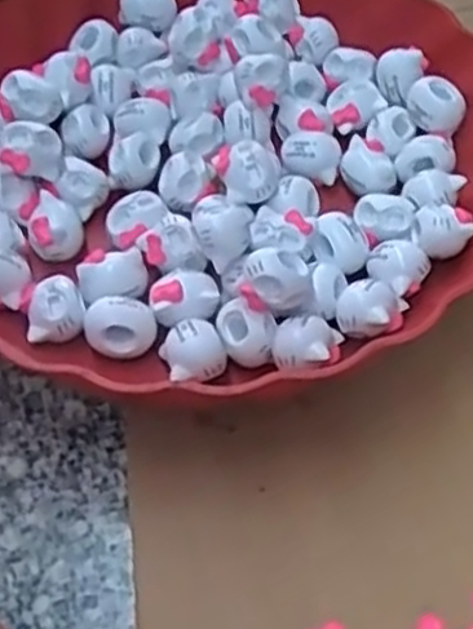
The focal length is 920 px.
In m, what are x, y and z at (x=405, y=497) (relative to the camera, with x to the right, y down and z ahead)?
(0.056, 0.061, 0.309)

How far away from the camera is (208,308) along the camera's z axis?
0.342 metres

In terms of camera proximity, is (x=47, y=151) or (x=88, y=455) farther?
(x=47, y=151)

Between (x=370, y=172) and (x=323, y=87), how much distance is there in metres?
0.063

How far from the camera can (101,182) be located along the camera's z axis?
15.18 inches

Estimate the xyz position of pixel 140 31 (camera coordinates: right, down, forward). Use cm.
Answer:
(-4.5, -13.3, 42.8)

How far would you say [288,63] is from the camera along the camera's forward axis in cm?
41.0

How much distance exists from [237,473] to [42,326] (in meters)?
0.089

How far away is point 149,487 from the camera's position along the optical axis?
325 millimetres

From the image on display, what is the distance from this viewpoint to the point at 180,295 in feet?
1.111

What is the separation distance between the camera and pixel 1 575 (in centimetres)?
30.8

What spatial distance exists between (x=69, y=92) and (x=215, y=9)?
8.8 cm

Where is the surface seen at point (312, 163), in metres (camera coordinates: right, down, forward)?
(0.032, -0.064, 0.387)

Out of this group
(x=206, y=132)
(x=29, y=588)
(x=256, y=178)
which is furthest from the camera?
(x=206, y=132)

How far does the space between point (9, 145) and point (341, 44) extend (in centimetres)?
16.3

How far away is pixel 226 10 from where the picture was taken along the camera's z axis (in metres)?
0.432

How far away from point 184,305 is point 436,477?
0.351 ft

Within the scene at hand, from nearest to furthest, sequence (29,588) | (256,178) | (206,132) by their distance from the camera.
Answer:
1. (29,588)
2. (256,178)
3. (206,132)

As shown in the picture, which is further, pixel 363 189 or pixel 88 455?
pixel 363 189

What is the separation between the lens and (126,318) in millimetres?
334

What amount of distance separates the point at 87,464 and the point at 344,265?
0.120 metres

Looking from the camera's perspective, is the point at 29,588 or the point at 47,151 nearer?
the point at 29,588

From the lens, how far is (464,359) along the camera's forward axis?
333mm
